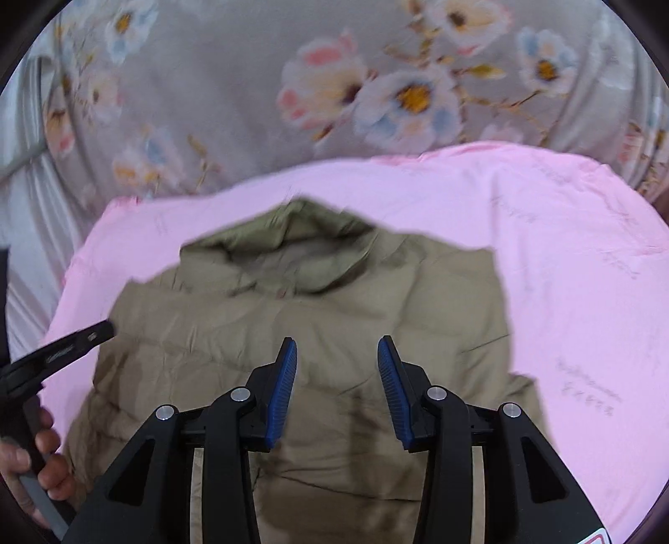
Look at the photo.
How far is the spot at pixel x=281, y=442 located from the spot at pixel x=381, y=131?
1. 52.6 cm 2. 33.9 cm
1.

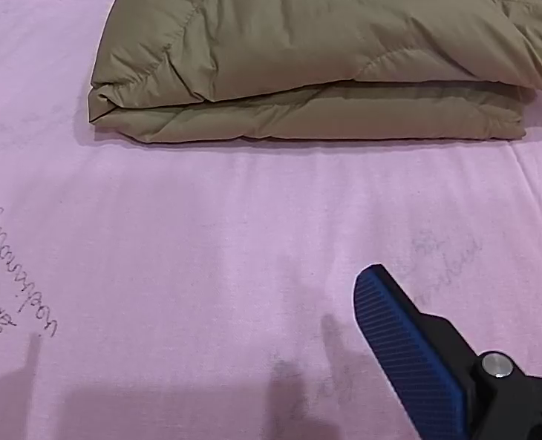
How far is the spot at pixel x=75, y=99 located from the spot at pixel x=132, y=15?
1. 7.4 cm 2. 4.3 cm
1.

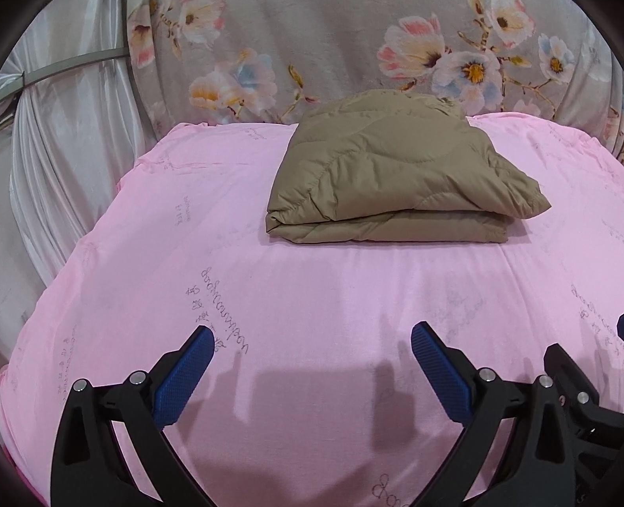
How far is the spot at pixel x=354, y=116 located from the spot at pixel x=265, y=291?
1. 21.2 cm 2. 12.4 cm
1.

